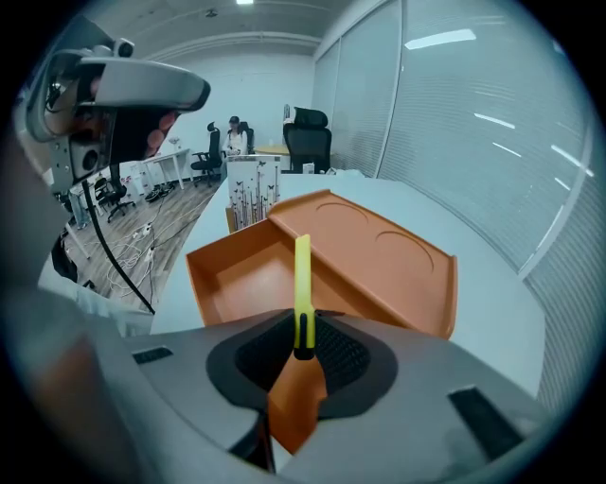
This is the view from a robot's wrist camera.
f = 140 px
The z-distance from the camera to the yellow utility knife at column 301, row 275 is 121 millimetres.
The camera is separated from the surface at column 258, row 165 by 211 millimetres.
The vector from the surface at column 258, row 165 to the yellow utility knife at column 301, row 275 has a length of 190 millimetres.
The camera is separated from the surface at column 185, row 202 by 2000 millimetres.
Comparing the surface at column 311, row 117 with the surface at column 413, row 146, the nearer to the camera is the surface at column 413, row 146.
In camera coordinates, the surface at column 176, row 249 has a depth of 1209 millimetres.
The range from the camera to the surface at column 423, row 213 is 453 millimetres.
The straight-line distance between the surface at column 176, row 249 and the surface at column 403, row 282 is 1811 millimetres.
